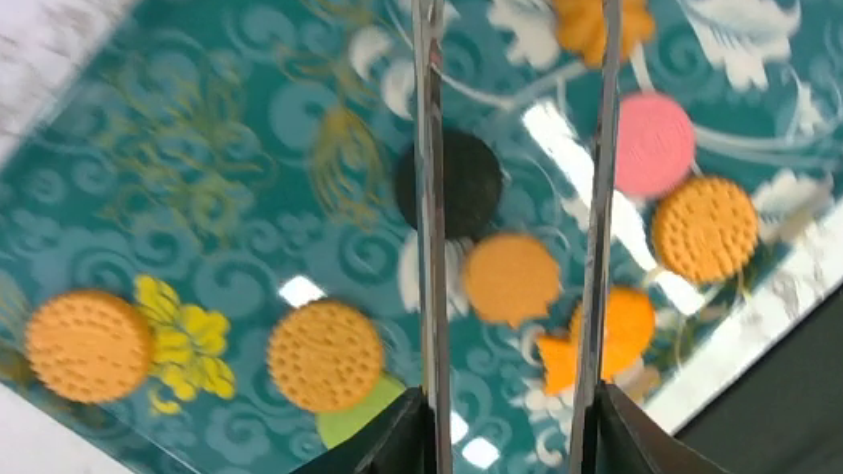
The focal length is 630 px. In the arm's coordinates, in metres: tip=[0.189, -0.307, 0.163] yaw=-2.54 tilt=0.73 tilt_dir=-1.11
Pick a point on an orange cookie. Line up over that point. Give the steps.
Orange cookie: at (511, 277)
Where the gripper would land: (473, 314)
Offset right in the image ≈ 0.015 m
Offset up in the image ≈ 0.018 m
Image right, in the arm's axes = (cos(yaw), sin(yaw)) = (cos(-2.54), sin(-2.54)) = (-0.824, -0.566)
Image up, in the arm's axes = (-sin(yaw), cos(yaw)) = (0.566, -0.824)
Move = offset right × image right + offset up × image up = 0.015 × (-0.824, -0.566) + 0.018 × (0.566, -0.824) = (-0.002, -0.023) m
New position = tip + move = (0.189, -0.307) + (-0.002, -0.023) = (0.187, -0.330) m
Length of the move = √((-0.002)² + (-0.023)²) = 0.023 m
Already lined up (within 0.02 m)? 0.023 ≥ 0.02, so no
